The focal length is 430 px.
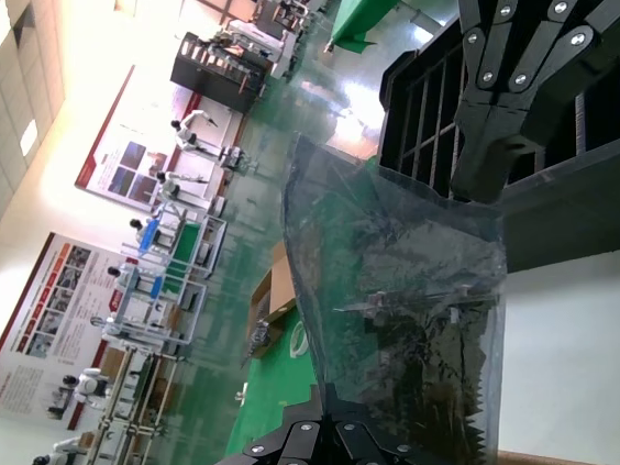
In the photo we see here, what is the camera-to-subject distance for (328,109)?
425.7 cm

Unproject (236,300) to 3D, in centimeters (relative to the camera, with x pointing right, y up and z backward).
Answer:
(-85.4, -79.7, -502.0)

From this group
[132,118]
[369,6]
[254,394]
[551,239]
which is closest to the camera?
[551,239]

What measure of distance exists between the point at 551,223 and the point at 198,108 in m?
8.469

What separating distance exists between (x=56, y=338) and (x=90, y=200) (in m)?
2.317

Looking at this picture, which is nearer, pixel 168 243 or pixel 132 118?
pixel 168 243

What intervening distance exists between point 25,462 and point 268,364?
720.9 cm

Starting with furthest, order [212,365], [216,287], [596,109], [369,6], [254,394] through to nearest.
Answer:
[216,287], [212,365], [369,6], [254,394], [596,109]

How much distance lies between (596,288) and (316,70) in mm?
5227

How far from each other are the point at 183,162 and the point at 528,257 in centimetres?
805.1

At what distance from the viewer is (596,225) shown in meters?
0.414

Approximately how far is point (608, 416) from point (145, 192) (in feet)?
26.251

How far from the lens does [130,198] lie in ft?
24.817

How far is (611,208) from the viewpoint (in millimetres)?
389

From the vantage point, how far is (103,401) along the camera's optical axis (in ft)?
20.854

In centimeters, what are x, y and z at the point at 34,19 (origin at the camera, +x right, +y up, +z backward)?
(-377.3, 292.0, -585.5)

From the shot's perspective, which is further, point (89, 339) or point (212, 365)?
point (89, 339)

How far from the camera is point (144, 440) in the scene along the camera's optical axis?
6.100m

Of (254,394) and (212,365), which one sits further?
(212,365)

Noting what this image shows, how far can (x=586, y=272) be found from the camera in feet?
1.493

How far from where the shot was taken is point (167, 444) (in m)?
5.535

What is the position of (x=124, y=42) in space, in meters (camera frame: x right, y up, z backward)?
(-3.474, 3.563, -8.045)

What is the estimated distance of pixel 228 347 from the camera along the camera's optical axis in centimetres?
468.8
